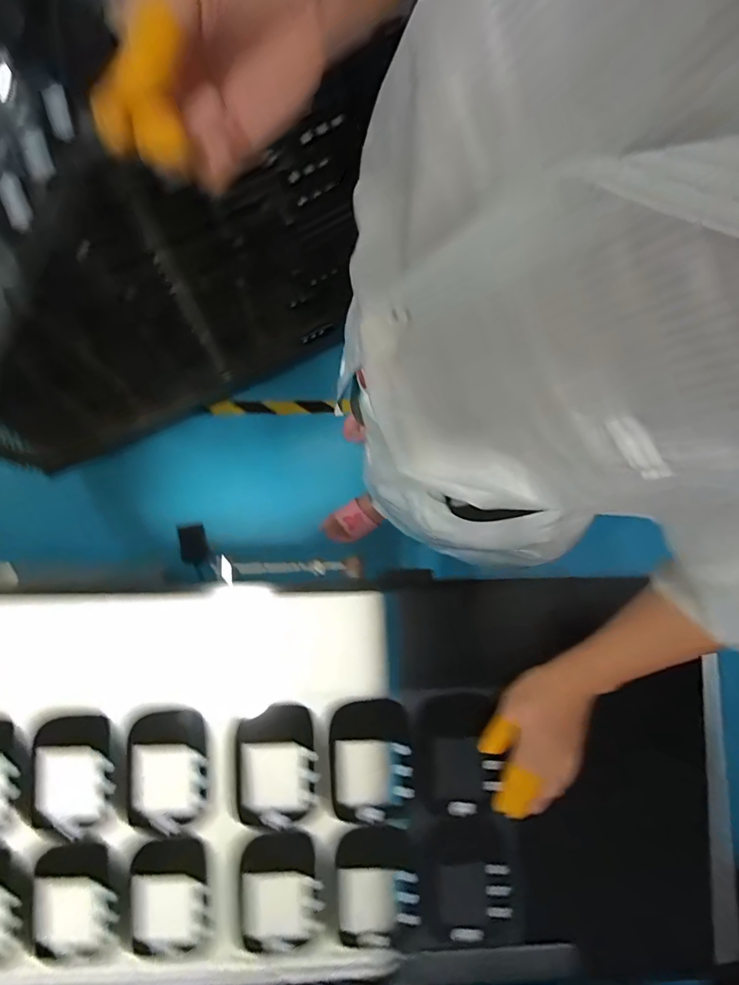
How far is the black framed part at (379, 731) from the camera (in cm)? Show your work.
Endpoints: (373, 698), (372, 824)
Actual span ≈ 13.8 cm
Span in the image = sqrt((373 - 372)^2 + (824 - 698)^2) = 126 px
Focal length ≈ 450 px
Distance from the camera = focal length * actual span / span in the image = 450 * 13.8 / 126 = 49.3 cm
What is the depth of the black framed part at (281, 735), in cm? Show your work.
Endpoints: (274, 704), (277, 830)
Actual span ≈ 13.6 cm
Span in the image = sqrt((277 - 274)^2 + (830 - 704)^2) = 126 px
Distance from the camera = focal length * actual span / span in the image = 450 * 13.6 / 126 = 48.6 cm
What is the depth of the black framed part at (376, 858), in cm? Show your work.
Endpoints: (377, 824), (377, 948)
Actual span ≈ 13.7 cm
Span in the image = 948 - 824 = 124 px
Distance from the camera = focal length * actual span / span in the image = 450 * 13.7 / 124 = 49.7 cm
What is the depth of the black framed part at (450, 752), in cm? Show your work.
Endpoints: (453, 690), (453, 814)
Actual span ≈ 13.8 cm
Span in the image = 814 - 690 = 124 px
Distance from the camera = focal length * actual span / span in the image = 450 * 13.8 / 124 = 50.1 cm
